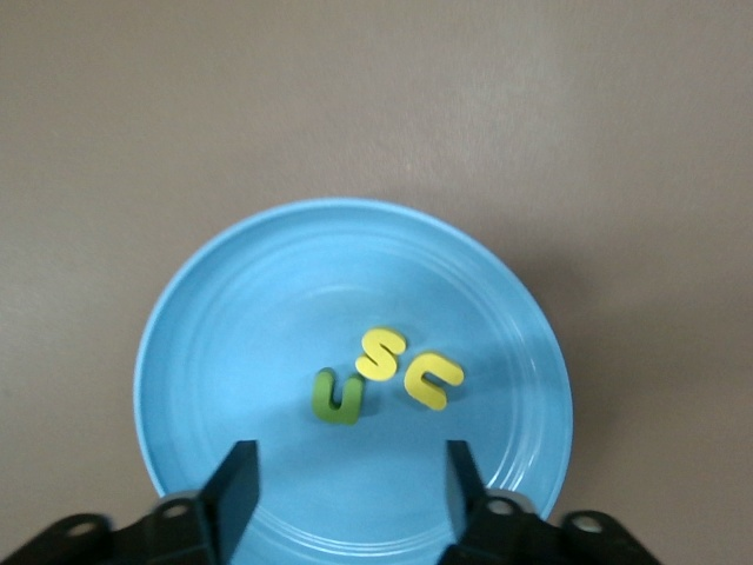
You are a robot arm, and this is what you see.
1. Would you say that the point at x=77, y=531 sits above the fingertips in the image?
no
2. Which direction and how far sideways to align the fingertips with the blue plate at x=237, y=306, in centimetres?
5.8cm to the left
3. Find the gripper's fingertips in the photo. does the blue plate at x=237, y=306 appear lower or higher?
higher
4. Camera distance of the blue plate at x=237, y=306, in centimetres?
21.9cm
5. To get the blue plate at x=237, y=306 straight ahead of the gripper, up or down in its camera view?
up
